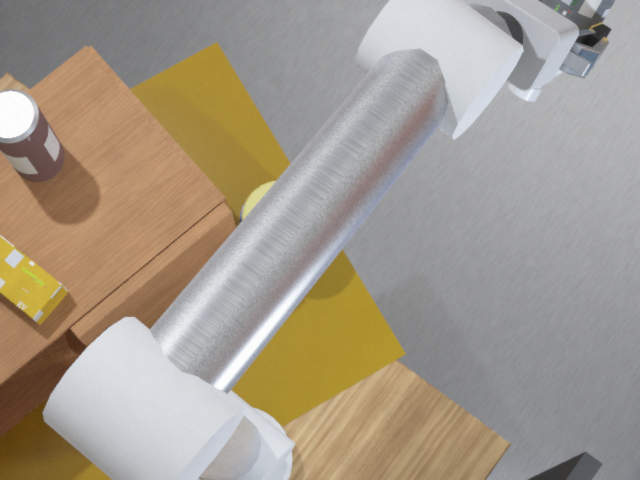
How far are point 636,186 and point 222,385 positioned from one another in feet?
5.97

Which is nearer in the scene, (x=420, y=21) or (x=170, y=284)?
(x=420, y=21)

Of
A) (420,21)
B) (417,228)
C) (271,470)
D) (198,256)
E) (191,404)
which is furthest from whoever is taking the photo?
(417,228)

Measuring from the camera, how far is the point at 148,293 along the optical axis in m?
1.37

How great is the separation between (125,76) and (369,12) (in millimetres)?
492

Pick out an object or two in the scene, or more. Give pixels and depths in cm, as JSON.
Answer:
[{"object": "can", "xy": [28, 138], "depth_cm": 123.4}]

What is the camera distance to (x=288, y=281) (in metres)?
0.87

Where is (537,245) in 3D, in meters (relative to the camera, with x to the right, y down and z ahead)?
(0.407, 0.010, 2.495)

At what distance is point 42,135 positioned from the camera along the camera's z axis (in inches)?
49.56

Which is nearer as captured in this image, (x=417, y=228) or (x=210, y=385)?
(x=210, y=385)

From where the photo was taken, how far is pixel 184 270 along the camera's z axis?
1.40m

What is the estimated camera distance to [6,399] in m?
1.47

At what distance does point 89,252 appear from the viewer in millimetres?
1336

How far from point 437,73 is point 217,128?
2.086 feet

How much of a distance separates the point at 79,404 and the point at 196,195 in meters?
0.57

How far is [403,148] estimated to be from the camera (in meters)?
0.93

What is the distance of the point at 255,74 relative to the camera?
2.58 meters

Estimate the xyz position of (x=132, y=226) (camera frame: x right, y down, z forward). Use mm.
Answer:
(-189, -14, 1343)
